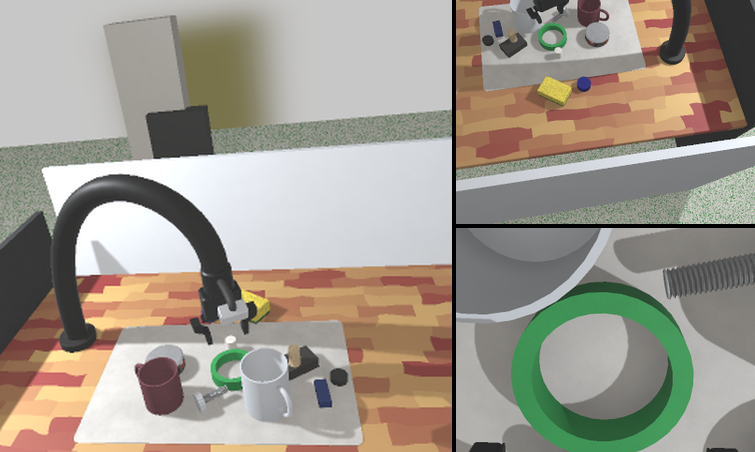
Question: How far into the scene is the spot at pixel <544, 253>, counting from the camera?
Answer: 22 cm

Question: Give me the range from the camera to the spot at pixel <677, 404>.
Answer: 23 cm

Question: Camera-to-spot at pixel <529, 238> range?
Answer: 22 cm

